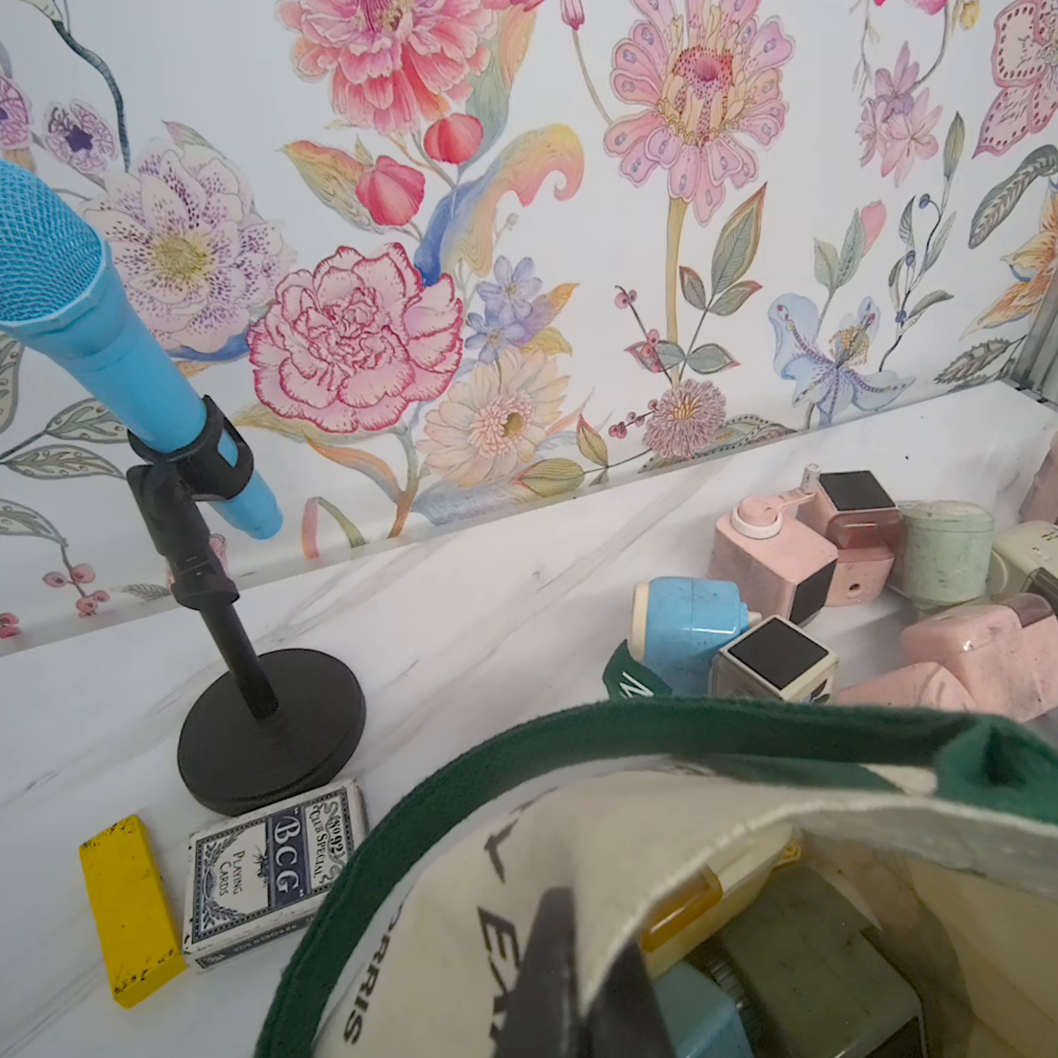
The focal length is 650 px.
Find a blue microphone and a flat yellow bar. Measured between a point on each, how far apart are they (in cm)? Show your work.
Blue microphone: at (20, 261), depth: about 21.2 cm
Flat yellow bar: at (126, 910), depth: about 33.1 cm
Offset across the image: about 26.5 cm
Depth offset = 33.1 - 21.2 = 11.9 cm
Distance = sqrt(offset across the image^2 + depth offset^2) = sqrt(26.5^2 + 11.9^2) = 29.0 cm
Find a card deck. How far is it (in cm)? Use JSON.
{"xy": [270, 867], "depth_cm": 34.0}
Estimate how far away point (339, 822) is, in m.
0.356
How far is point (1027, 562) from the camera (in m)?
0.455
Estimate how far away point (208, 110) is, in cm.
37.0
